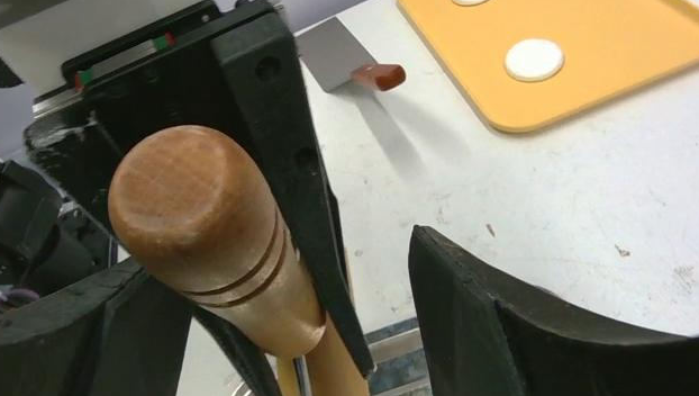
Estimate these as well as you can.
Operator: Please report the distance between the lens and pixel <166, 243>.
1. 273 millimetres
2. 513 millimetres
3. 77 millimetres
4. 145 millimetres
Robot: 3
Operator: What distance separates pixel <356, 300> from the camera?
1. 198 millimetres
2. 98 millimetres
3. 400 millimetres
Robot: 3
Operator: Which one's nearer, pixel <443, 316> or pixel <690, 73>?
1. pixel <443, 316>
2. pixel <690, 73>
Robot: 1
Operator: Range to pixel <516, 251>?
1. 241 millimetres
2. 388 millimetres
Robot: 2
